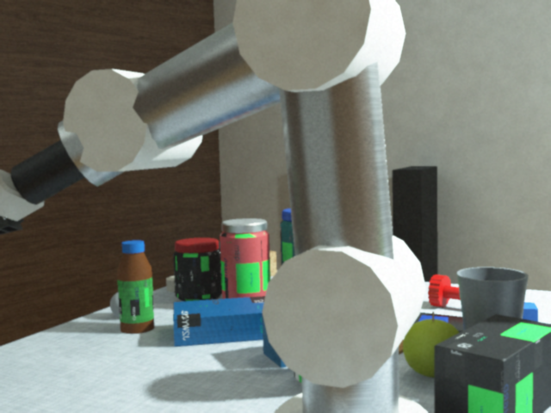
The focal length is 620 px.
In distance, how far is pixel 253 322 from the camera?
81.1cm

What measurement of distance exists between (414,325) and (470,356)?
0.151m

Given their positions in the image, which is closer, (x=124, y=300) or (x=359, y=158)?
(x=359, y=158)

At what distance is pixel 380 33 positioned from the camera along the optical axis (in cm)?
44.2

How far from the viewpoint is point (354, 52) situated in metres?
0.416

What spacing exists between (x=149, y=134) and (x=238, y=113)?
0.355 ft

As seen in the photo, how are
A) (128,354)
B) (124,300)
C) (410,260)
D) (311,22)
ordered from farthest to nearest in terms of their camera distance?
(124,300) > (128,354) > (410,260) > (311,22)

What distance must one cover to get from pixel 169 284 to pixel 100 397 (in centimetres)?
45.5

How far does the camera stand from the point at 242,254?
3.070 ft

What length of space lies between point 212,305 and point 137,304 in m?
0.103

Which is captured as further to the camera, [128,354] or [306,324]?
[128,354]

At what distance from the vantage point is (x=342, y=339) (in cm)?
44.2

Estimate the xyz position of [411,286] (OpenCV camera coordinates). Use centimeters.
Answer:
(10.4, 6.1, 48.0)

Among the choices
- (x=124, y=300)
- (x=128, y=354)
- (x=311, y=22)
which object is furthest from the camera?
(x=124, y=300)

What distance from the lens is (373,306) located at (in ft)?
1.412

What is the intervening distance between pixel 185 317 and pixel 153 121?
306mm

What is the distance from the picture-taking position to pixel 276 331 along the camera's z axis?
0.461 meters

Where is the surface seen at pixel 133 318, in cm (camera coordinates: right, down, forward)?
(-19.6, 15.4, 85.6)

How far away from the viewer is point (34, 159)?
2.124 feet

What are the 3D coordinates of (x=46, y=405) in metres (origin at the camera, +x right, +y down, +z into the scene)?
(-0.231, 0.201, 0.629)

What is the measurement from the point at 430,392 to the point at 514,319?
11.1 centimetres

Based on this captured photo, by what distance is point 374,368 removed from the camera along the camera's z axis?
435 millimetres

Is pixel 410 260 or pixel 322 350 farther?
pixel 410 260
